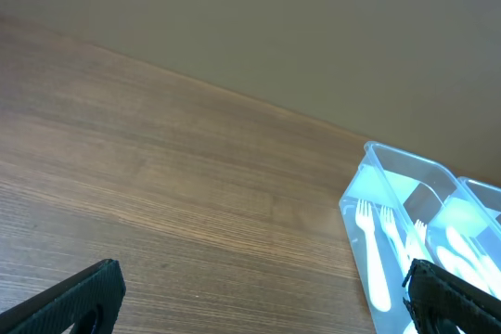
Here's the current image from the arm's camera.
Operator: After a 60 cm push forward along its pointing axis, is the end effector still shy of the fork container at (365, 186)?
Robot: No
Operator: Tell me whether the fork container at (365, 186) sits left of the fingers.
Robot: No
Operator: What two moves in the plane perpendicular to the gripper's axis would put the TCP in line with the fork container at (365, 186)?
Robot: Right 12.6 cm and down 12.1 cm
